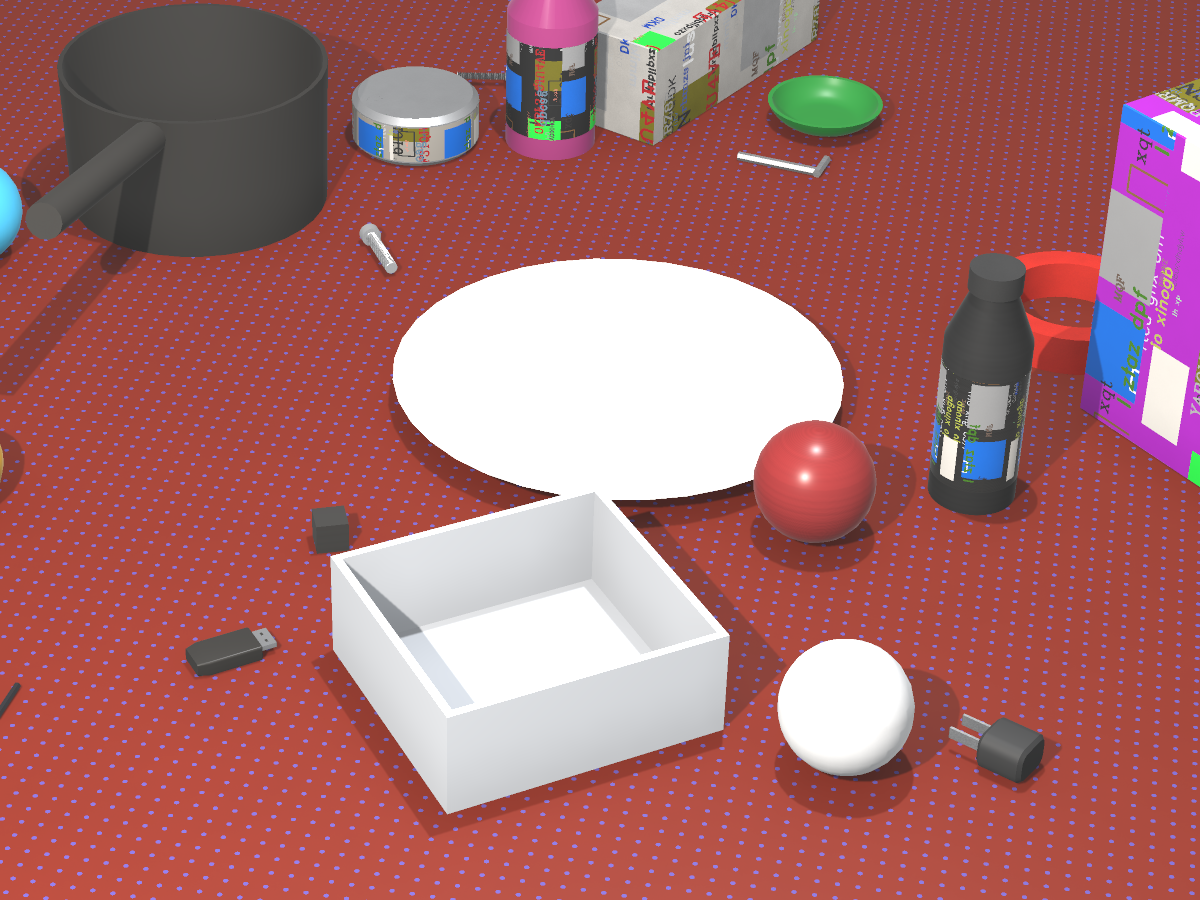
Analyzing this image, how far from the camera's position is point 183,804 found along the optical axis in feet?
4.617

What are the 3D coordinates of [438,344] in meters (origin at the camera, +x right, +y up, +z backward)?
(-0.096, 0.062, -1.735)

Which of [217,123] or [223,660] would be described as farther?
[217,123]

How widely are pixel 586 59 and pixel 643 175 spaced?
3.36 inches

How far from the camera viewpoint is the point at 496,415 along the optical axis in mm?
1691

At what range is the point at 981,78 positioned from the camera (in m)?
2.078

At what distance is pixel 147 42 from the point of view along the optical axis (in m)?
1.926

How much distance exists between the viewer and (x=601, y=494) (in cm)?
153.0

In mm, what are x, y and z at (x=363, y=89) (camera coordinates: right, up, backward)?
(-158, 241, -1960)

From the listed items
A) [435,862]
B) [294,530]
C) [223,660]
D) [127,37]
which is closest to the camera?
[435,862]

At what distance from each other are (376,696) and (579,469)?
0.231 meters

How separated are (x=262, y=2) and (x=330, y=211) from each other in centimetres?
31.8

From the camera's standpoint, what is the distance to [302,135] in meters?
1.835

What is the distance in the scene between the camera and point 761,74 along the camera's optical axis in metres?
2.071

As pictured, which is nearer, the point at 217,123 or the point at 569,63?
the point at 217,123

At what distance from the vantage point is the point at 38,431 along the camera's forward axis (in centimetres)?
167.1

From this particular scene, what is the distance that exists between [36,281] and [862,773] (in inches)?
26.20
